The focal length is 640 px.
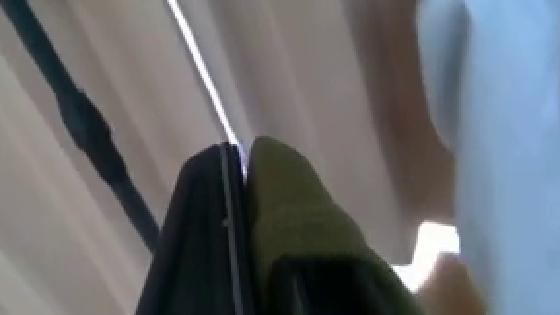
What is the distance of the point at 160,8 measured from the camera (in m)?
0.791

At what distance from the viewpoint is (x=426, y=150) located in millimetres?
1089

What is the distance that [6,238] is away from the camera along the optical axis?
0.948 m

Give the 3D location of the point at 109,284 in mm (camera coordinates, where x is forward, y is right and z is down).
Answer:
(1116, -311, 232)

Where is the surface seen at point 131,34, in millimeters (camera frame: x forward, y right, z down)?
(809, -193, -158)

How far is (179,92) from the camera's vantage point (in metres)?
0.880

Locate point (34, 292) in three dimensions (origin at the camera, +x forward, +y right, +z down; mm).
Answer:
(1056, -431, 237)

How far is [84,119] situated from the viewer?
499 millimetres

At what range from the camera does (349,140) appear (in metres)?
1.018

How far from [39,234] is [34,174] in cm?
12.2

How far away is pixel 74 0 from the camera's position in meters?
0.767

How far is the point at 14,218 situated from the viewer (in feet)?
3.092

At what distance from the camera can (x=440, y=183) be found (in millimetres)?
1150
